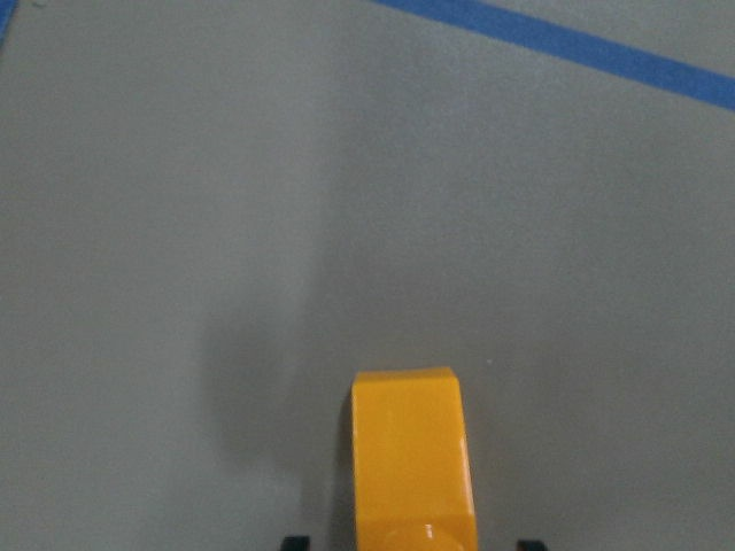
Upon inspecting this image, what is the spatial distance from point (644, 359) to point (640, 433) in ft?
0.08

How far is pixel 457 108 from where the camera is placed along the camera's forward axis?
0.17 metres

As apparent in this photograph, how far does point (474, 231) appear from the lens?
17.2 cm

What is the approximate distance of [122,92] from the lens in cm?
17.6

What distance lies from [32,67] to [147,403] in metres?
0.12

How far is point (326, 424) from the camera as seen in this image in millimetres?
174

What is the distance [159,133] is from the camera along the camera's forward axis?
0.577 feet

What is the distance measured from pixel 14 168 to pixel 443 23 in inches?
5.93

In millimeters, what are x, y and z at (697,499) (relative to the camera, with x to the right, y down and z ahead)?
(106, 73, 171)

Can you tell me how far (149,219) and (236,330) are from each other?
4.7 cm

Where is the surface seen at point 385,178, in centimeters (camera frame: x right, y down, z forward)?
(0.5, -3.1, 17.3)

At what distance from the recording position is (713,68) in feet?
0.56

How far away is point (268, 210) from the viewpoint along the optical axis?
17.5 cm

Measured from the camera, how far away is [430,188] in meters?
0.17

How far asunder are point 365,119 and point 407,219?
35mm

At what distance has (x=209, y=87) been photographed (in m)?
0.17

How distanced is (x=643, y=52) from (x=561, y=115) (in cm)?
3.3

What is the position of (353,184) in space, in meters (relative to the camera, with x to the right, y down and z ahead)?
(-0.005, -0.029, 0.174)
